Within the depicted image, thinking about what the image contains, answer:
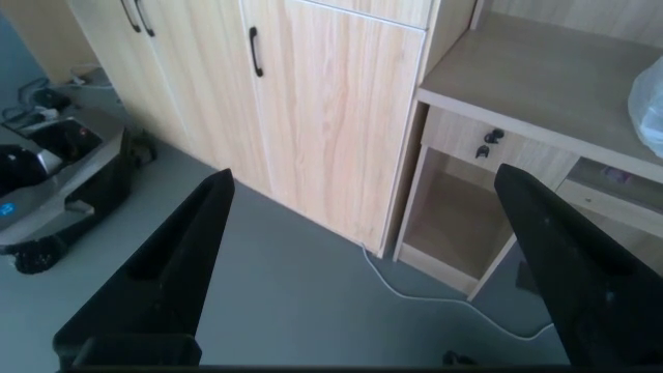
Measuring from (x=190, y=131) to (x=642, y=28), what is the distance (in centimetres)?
136.0

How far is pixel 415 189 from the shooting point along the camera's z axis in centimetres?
92.7

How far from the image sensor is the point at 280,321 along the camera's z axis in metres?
1.058

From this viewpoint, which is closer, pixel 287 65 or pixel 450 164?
pixel 287 65

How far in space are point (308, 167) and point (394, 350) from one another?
60.4cm

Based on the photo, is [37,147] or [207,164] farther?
[207,164]

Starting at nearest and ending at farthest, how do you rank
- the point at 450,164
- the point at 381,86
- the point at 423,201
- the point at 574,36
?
1. the point at 381,86
2. the point at 574,36
3. the point at 423,201
4. the point at 450,164

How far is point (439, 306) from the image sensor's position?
3.597ft

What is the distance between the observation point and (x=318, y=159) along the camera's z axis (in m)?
1.000

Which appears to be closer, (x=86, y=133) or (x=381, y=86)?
(x=381, y=86)

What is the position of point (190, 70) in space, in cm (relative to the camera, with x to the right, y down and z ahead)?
(-42.5, -37.3, 105.4)

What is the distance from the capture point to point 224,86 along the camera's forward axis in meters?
1.012

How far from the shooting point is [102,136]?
1244mm

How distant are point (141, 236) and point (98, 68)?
45.29 inches

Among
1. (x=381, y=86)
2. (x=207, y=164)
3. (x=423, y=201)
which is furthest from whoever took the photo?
(x=207, y=164)

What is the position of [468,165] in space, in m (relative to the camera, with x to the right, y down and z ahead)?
(0.489, -0.093, 1.189)

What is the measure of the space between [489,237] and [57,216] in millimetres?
1384

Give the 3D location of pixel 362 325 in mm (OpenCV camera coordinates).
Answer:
(105, 413, 1056)

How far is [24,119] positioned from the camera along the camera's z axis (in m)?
1.555

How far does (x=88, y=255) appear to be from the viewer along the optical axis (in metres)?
1.184

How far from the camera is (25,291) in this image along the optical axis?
3.644ft

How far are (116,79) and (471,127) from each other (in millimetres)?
1322

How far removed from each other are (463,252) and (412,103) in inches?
22.81
